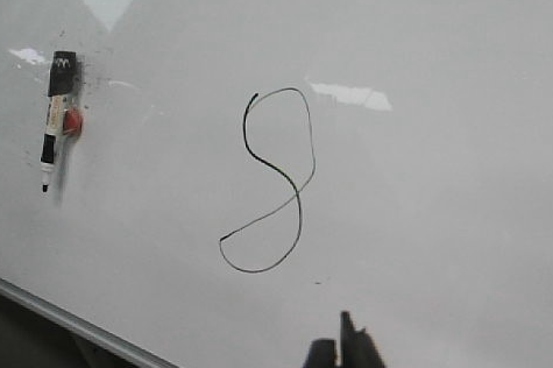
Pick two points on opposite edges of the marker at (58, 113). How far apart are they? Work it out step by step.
Actual size ≈ 12.5 cm
Opposite edges: (52, 172), (65, 52)
Size in pixels = √((65 - 52)² + (172 - 52)²) = 121 px
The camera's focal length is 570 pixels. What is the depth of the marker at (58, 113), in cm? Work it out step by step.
Depth = focal length · actual size / size in pixels = 570 · 12.5 / 121 = 58.9 cm
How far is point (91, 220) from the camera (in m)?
0.585
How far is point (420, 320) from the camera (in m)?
0.395
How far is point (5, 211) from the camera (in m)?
0.671
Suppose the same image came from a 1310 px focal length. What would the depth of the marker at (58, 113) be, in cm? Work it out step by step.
Depth = focal length · actual size / size in pixels = 1310 · 12.5 / 121 = 135.3 cm
